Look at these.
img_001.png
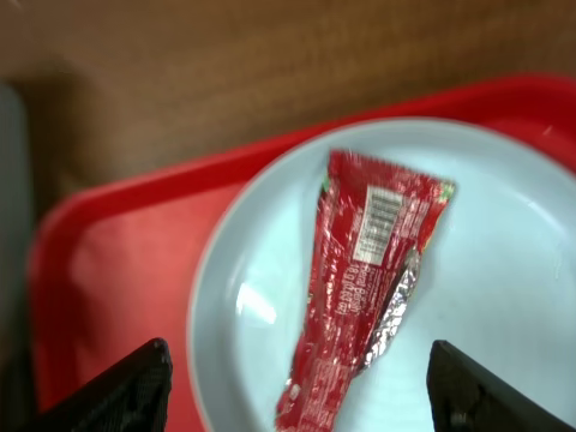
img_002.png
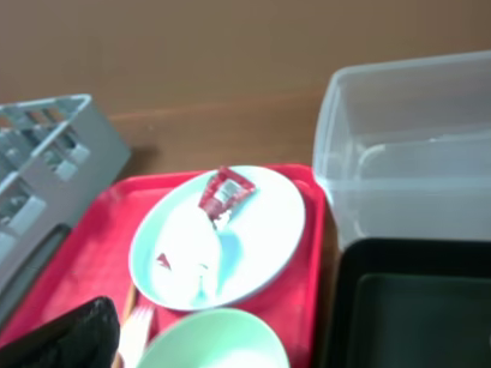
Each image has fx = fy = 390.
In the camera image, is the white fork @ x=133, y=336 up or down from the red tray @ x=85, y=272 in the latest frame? down
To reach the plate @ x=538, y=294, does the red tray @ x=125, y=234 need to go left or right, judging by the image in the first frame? right
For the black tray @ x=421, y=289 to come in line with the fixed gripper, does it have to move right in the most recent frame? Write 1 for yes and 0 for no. 0
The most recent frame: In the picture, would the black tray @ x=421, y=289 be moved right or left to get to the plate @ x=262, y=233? left
